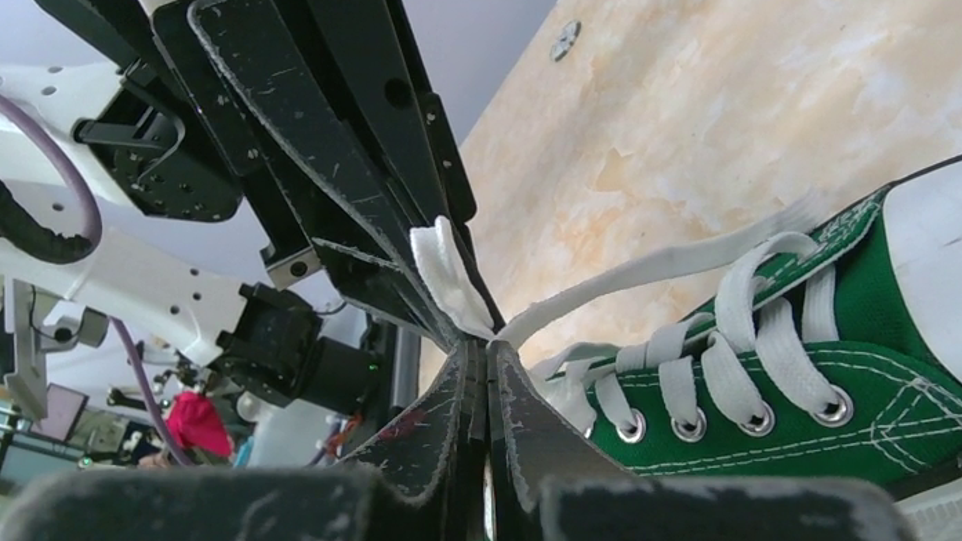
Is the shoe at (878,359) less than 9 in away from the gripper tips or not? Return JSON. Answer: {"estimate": true}
